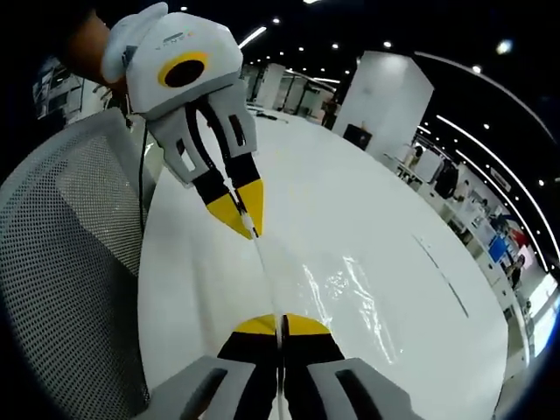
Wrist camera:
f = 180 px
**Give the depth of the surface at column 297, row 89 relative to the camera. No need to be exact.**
484 cm.

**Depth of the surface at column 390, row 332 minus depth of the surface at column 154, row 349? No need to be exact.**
8 cm.

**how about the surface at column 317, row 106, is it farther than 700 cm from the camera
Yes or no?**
No.

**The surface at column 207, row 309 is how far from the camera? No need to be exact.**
15 cm.

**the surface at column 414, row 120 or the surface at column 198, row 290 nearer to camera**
The surface at column 198, row 290.

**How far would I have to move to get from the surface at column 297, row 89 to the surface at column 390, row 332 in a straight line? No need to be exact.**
648 cm.

